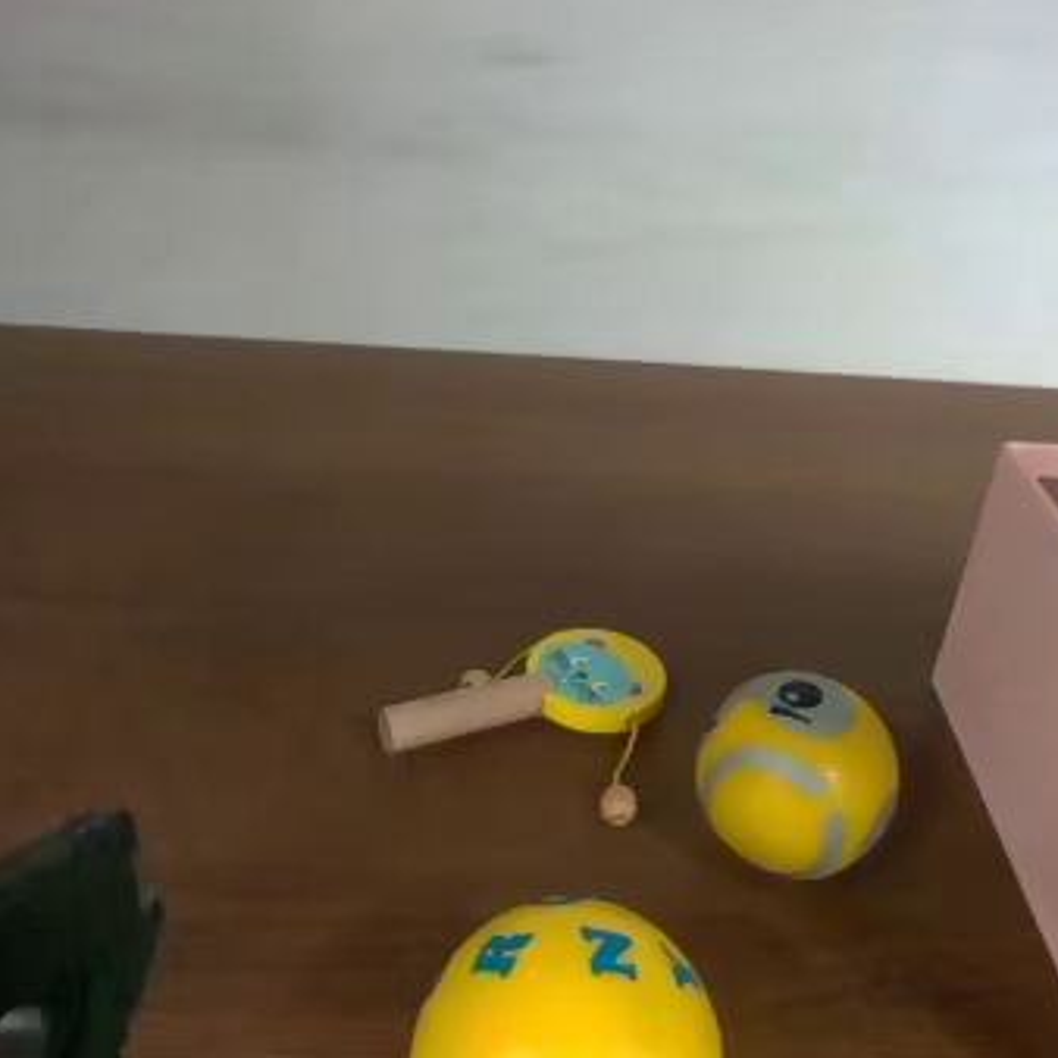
> How long would a straight line from the lettered ball near 799,762 to the wooden stick near 464,712 be in centimetres?
It's about 11.6 cm.
> Can I get the width of the lettered ball near 799,762 in centimetres?
Best guess: 5.3 cm.
> Which sits further from the lens, the wooden stick or the lettered ball near 799,762?
The wooden stick is further away.
